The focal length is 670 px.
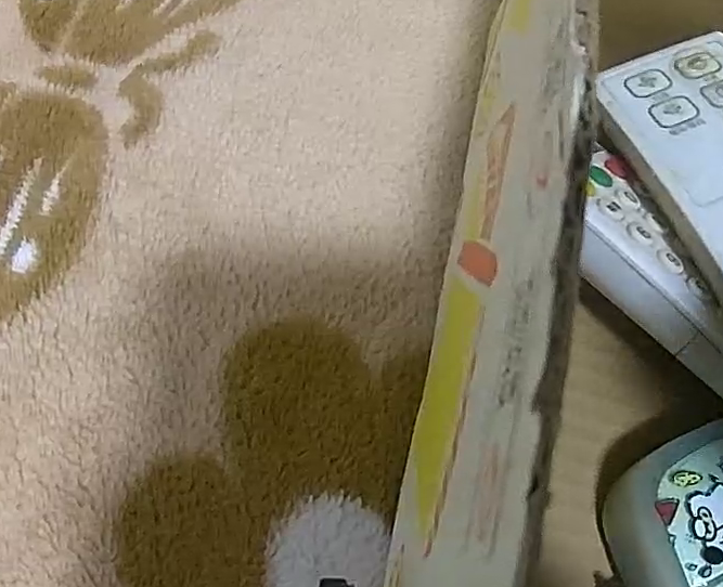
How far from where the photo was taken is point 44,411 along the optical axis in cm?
16.8

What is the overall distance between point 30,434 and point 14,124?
11.3 cm

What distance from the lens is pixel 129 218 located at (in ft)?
0.623

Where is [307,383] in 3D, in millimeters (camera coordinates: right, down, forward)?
(-14, 23, 168)

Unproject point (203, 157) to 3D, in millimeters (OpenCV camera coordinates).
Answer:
(-47, -42, 196)

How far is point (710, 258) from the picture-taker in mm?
129

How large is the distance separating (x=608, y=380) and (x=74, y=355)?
0.145 meters

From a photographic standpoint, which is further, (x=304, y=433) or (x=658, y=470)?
(x=304, y=433)

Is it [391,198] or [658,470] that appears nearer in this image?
[658,470]

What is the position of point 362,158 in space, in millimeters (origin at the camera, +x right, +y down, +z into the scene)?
(0, -40, 194)

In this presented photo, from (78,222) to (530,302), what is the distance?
0.541 ft

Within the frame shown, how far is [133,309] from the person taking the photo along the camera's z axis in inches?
7.01

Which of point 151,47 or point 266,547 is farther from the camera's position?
point 151,47

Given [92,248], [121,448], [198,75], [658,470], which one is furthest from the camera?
[198,75]

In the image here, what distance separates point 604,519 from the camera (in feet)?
0.483

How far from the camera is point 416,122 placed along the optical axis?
19.9 cm

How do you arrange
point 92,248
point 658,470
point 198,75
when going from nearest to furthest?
point 658,470 → point 92,248 → point 198,75

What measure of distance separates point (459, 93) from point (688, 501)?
0.449 ft

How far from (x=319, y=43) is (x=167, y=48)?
0.053 meters

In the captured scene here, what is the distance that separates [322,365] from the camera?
170mm

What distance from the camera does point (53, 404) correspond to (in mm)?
168

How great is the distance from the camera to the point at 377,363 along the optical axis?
170mm

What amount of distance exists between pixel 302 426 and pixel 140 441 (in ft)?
0.140
